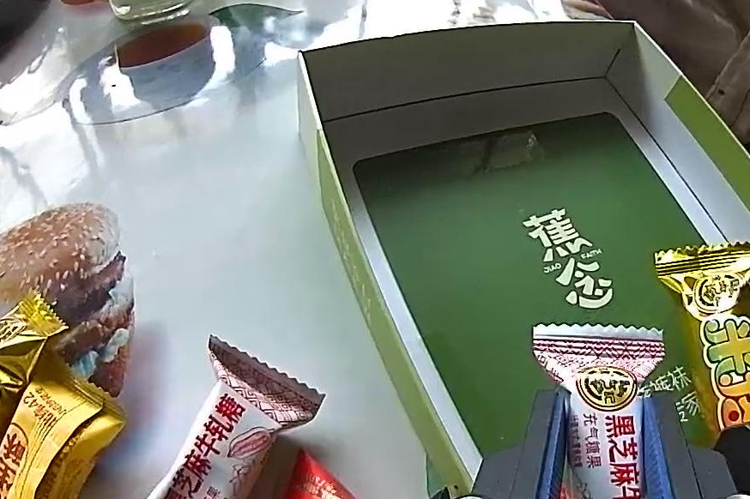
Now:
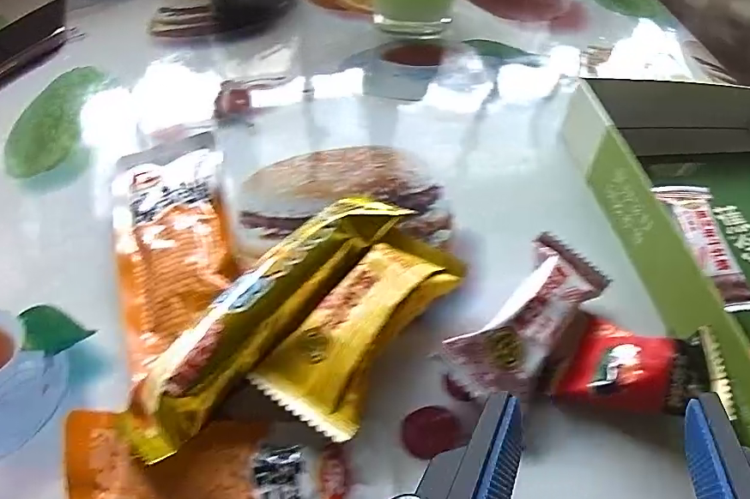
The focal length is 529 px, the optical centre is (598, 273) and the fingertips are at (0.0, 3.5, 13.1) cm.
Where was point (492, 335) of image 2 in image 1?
out of view
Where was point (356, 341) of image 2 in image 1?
out of view
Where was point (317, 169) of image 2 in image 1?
[9, 255]
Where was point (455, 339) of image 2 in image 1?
out of view
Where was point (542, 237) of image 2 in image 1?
[212, 343]
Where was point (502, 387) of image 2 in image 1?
out of view
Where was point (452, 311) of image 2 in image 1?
[130, 460]
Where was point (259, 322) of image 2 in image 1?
out of view
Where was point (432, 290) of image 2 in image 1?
[86, 448]
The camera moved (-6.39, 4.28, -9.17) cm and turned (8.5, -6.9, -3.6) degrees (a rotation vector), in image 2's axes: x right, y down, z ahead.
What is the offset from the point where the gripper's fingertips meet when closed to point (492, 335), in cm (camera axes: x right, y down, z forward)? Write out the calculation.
In image 1: out of view, so can't triangulate
Depth by eye ≈ 17.0 cm
Right of the camera = (x - centre x) · depth / focal length = (492 - 598) · 17.0 / 529 = -3.4 cm
Down from the camera = (y - centre y) · depth / focal length = (335 - 273) · 17.0 / 529 = 2.0 cm
Offset = (right, down, depth) - fingertips = (-3.4, 2.0, 17.0) - (0.0, 3.5, 13.1) = (-3.4, -1.5, 3.9) cm
Between the fingers? no
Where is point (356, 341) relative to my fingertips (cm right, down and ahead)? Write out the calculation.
In image 1: out of view, so can't triangulate
Depth by eye ≈ 15.1 cm
Right of the camera ≈ -7.5 cm
Down from the camera ≈ 2.1 cm
Offset = (right, down, depth) - fingertips = (-7.5, 2.1, 15.1) - (0.0, 3.5, 13.1) = (-7.5, -1.4, 2.0) cm
Between the fingers? no
